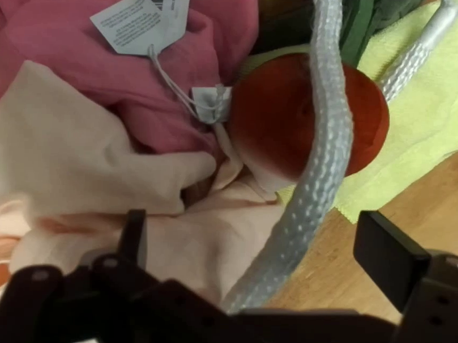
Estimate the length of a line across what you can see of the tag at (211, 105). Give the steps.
Real size ≈ 2.0 cm
Opposite edges: (211, 87), (211, 124)
Size in pixels = 124 − 87 = 37 px
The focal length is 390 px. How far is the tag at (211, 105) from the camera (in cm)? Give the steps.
Depth = focal length × real size / size in pixels = 390 × 2.0 / 37 = 21.1 cm
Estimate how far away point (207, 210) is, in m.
0.200
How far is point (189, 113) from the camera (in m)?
0.196
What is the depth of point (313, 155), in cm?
14.4
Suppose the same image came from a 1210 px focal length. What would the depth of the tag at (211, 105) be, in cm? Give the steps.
Depth = focal length × real size / size in pixels = 1210 × 2.0 / 37 = 65.4 cm
